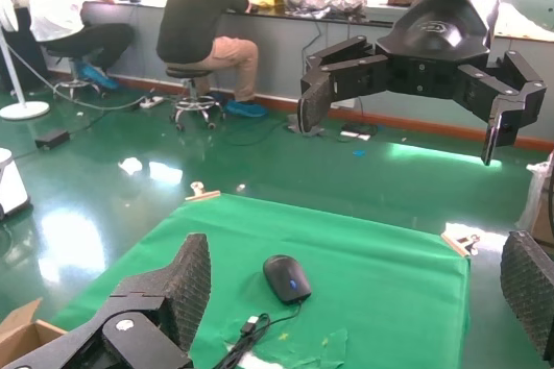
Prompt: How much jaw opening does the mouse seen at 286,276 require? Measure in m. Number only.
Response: 0.059

